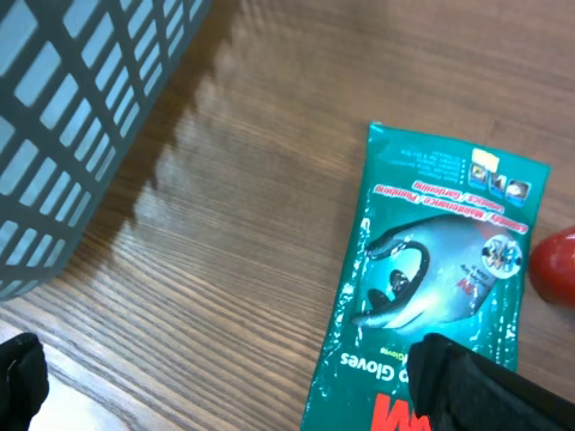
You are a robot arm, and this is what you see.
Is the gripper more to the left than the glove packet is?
yes
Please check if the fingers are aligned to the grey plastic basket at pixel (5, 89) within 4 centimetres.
no
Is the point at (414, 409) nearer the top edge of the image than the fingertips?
no
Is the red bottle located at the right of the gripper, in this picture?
yes
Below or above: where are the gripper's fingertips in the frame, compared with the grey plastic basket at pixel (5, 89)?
below
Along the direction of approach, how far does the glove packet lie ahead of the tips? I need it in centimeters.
16.5
